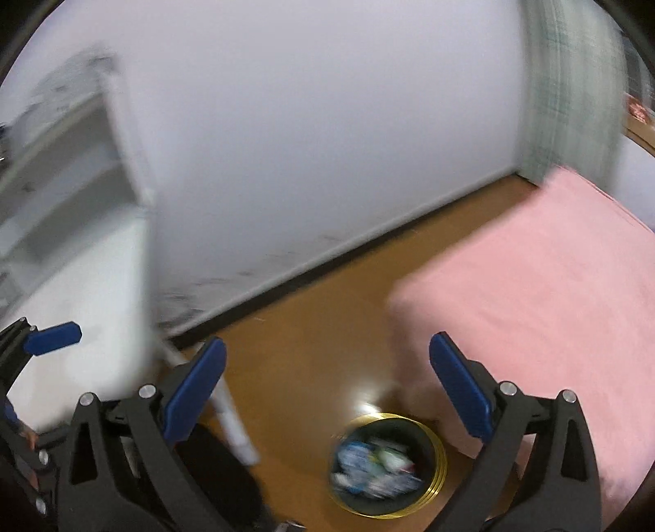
How far does the camera sit from the spot at (x=323, y=129)?
[a] 75.1 cm
[b] 117.6 cm
[c] 288.0 cm
[d] 184.0 cm
Answer: a
Depth-wise, how much farther is the spot at (x=389, y=183) than the spot at (x=436, y=300)?
[a] 15.9 cm
[b] 59.1 cm
[c] 38.1 cm
[d] 24.6 cm
Answer: b
If I'm looking through this camera, how far away is the spot at (x=341, y=308)?
[a] 101.4 cm
[b] 392.5 cm
[c] 199.5 cm
Answer: a
How far away does the spot at (x=195, y=345) sit from the point where this was shot?
[a] 57.0 cm
[b] 35.3 cm
[c] 92.2 cm
Answer: c
Can you tell how far the spot at (x=321, y=82) is from the camera?
[a] 37.7 cm
[b] 64.3 cm
Answer: b
depth of the spot at (x=170, y=124)
[a] 67.8 cm
[b] 48.3 cm
[c] 34.3 cm
Answer: b
Find the distance between the spot at (x=341, y=308) and the spot at (x=195, y=345).
[a] 14.4 cm
[b] 64.1 cm
[c] 6.8 cm
[d] 30.4 cm
Answer: b
What is the direct line distance between the spot at (x=170, y=124) and the spot at (x=321, y=82)?
[a] 47.6 cm
[b] 102.4 cm
[c] 22.1 cm
[d] 10.3 cm
Answer: a
